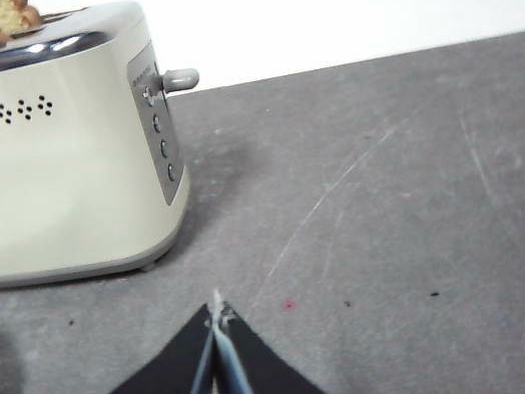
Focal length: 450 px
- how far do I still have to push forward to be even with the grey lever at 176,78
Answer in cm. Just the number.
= 26.1
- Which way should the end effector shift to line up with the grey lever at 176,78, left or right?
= left
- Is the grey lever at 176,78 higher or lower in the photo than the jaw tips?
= higher
